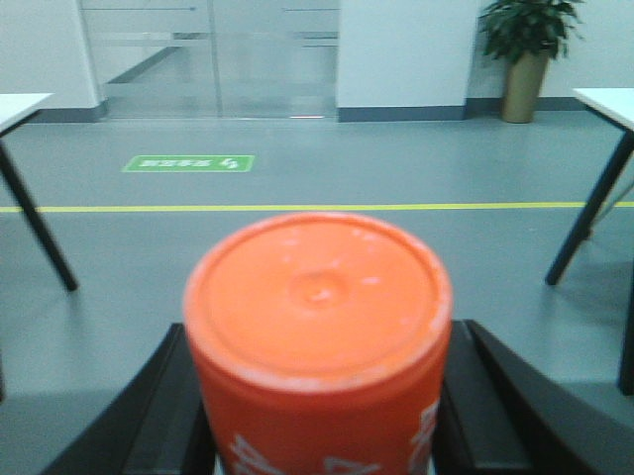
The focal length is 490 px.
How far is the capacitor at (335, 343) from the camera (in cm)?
7.9
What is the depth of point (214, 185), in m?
2.65
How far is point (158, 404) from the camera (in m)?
0.09
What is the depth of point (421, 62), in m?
3.50
